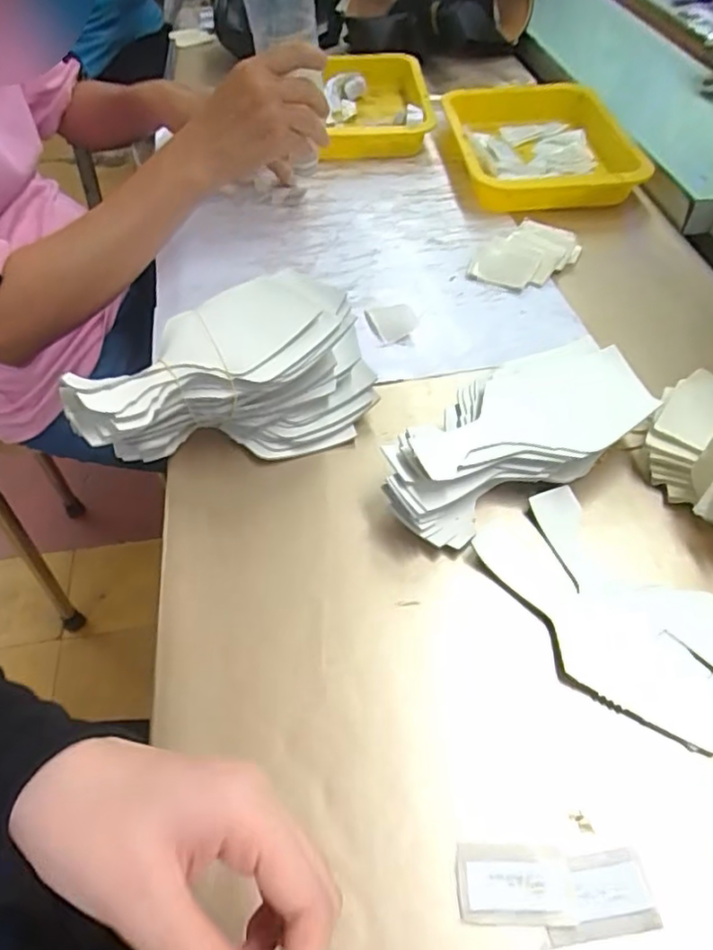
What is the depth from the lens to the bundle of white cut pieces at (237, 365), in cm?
47.8
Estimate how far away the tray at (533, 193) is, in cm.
71.4
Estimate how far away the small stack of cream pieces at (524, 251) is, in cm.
60.9
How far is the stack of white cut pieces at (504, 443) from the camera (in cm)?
45.9
